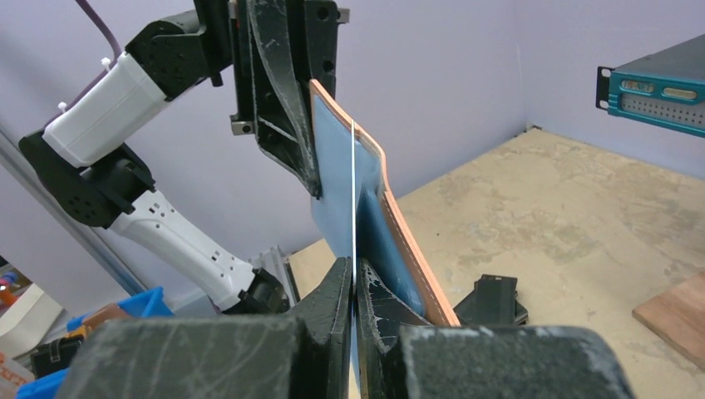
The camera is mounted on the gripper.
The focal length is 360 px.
Question: In this picture, how far from the camera is the point at <115, 168>?
Answer: about 44cm

Question: When you look at this picture and think about how far things are from the camera, which would you say is nearer, the point at <17, 158> or the point at <658, 53>?
Answer: the point at <658, 53>

Question: How distant is the point at <17, 158> from the point at <85, 288>?
Answer: about 39cm

Question: between the point at <321, 143> and the point at <98, 149> which is further from camera
Answer: the point at <98, 149>

Question: Camera distance of the point at <603, 247>?
Answer: about 56cm

Question: Measure the point at <115, 168> to the point at <321, 143>, straight line.
Answer: about 37cm

Question: Between the point at <603, 247> and the point at <98, 149>, how far is it?
Answer: about 71cm

Question: How much distance separates the camera from the point at <85, 288>?
Answer: about 89cm

